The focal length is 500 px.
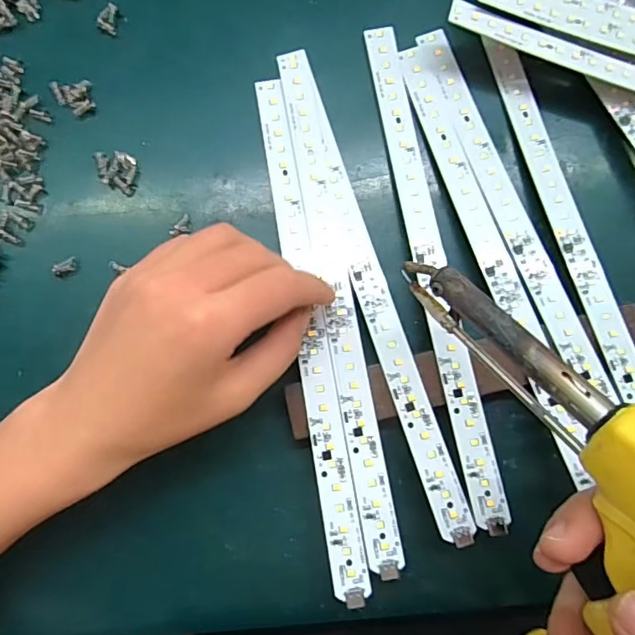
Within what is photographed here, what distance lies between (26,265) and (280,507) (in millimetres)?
200

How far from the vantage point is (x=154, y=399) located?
196mm

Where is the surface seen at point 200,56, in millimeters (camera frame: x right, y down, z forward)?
(-71, -158, 304)

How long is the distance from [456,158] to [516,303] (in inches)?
3.56

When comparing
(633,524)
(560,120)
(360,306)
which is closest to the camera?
(633,524)

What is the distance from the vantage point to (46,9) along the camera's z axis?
30.4 centimetres

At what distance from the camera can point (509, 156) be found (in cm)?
29.3

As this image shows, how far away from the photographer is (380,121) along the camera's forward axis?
29.4 centimetres

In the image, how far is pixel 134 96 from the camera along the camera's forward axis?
0.980ft

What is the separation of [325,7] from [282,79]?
0.05 meters

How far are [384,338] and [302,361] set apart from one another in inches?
1.82

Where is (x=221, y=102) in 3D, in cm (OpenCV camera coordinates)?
(-5.7, -12.8, 30.0)

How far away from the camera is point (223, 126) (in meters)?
0.30

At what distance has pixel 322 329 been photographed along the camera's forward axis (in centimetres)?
27.1

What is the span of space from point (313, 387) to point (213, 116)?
0.17 m

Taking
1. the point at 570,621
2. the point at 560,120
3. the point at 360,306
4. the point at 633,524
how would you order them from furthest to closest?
the point at 560,120 > the point at 360,306 > the point at 570,621 > the point at 633,524

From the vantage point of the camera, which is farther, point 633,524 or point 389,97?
point 389,97

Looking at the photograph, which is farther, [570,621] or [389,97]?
[389,97]

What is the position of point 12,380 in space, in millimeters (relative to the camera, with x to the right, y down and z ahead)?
(-172, 36, 283)

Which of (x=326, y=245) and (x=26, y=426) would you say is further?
(x=326, y=245)

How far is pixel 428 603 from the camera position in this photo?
271 mm

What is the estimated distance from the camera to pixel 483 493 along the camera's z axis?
0.825 feet

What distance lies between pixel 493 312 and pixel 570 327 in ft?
0.32
